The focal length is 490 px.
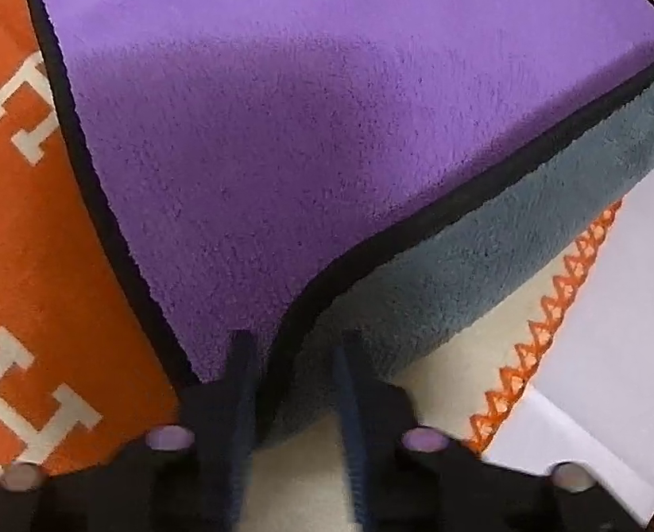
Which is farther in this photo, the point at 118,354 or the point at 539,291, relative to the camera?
the point at 539,291

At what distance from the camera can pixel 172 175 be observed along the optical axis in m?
0.145

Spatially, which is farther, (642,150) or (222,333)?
(642,150)

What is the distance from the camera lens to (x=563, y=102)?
171mm

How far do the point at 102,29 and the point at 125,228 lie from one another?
0.264 feet

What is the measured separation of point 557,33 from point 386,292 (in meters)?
0.146

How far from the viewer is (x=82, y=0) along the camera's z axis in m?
0.154

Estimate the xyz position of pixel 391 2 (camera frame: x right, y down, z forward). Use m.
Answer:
(0.027, -0.102, 0.170)

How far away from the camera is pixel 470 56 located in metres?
0.169

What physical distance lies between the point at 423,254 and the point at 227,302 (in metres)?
0.057

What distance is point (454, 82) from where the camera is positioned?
16.5cm

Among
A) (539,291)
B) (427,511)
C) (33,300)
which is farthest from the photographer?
(539,291)

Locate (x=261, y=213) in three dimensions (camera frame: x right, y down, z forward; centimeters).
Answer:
(-2.0, -1.6, 14.6)

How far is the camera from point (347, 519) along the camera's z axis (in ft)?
0.439

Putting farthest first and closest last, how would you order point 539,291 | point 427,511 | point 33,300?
point 539,291, point 33,300, point 427,511

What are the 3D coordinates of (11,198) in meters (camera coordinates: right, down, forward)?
(-0.107, -0.021, 0.140)

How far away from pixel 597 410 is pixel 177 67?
0.192 m

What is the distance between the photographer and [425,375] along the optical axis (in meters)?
0.146

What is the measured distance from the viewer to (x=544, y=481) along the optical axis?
2.89 inches

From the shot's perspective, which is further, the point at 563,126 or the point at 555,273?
the point at 555,273

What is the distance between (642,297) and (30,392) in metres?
0.220

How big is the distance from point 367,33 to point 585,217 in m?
0.102

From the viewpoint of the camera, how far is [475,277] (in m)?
0.135
